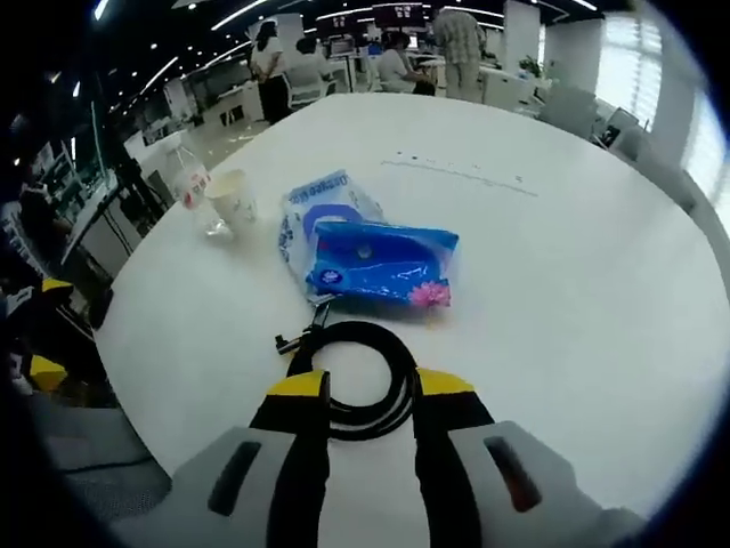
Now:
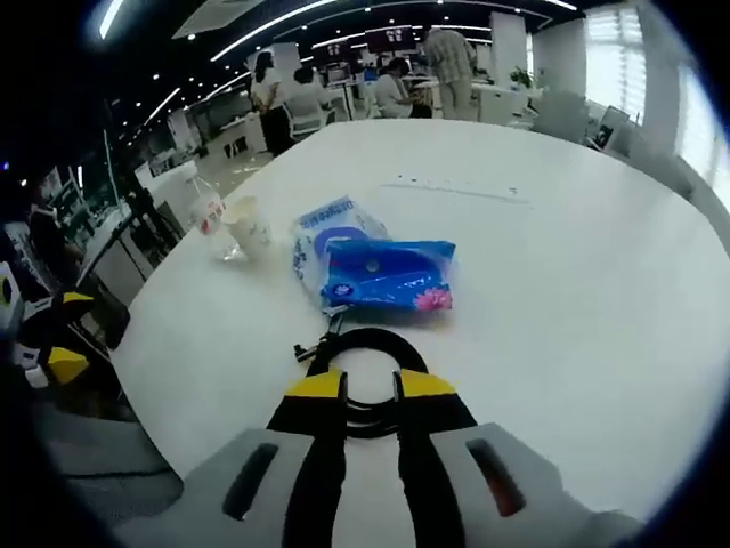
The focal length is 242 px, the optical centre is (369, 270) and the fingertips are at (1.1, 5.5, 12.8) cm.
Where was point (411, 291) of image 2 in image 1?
[406, 283]
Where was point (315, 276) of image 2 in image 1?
[302, 259]
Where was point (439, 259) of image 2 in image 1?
[439, 250]
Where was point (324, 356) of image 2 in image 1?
[308, 349]
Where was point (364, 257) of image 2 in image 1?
[356, 241]
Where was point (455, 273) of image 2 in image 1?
[456, 266]
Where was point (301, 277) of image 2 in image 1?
[287, 259]
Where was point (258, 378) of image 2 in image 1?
[241, 367]
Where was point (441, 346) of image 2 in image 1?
[436, 345]
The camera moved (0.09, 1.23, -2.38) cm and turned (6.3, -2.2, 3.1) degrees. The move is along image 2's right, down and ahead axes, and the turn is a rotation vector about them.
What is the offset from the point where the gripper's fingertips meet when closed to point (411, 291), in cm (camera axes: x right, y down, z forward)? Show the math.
Match in image 1: (406, 283)
Lens distortion: small
With the camera's turn undone = (406, 283) rotated by (-6.3, 2.2, -3.1) degrees = (417, 308)
Disparity in y = 308 - 291 = 17 px
Pixels from centre = 308 - 270 = 38 px
Depth = (focal length * move down - pixels from centre * move ahead) / disparity = (242 * 1.23 - 38 * (-2.38)) / 17 = (297.66 - (-90.44)) / 17 = 388.1 / 17 = 22.8 cm
Right of the camera = (x - centre x) * depth / focal length = (411 - 369) * 22.8 / 242 = 4.0 cm
Down from the camera = (y - centre y) * depth / focal length = (291 - 270) * 22.8 / 242 = 2.0 cm
From the fingertips = (right, down, depth) - fingertips = (4.0, 2.0, 22.8) - (1.1, 5.5, 12.8) = (2.9, -3.5, 10.0) cm
If I closed now, would that point be between the fingertips? no
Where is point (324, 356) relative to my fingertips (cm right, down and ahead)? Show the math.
Match in image 1: (308, 349)
Lens distortion: small
With the camera's turn undone = (308, 349) rotated by (-6.3, 2.2, -3.1) degrees = (321, 382)
Disparity in y = 382 - 356 = 26 px
Pixels from centre = 382 - 270 = 112 px
Depth = (focal length * move down - pixels from centre * move ahead) / disparity = (242 * 1.23 - 112 * (-2.38)) / 26 = (297.66 - (-266.56)) / 26 = 564.22 / 26 = 21.7 cm
Right of the camera: about -4.2 cm
Down from the camera: about 8.3 cm
From the fingertips = (right, down, depth) - fingertips = (-4.2, 8.3, 21.7) - (1.1, 5.5, 12.8) = (-5.3, 2.8, 8.9) cm
If I closed now, would that point be between the fingertips? no
